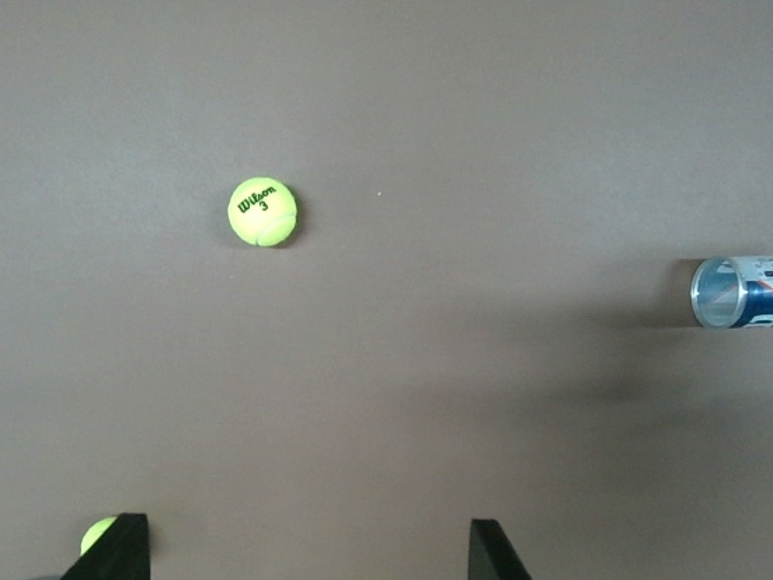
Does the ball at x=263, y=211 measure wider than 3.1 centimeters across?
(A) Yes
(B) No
A
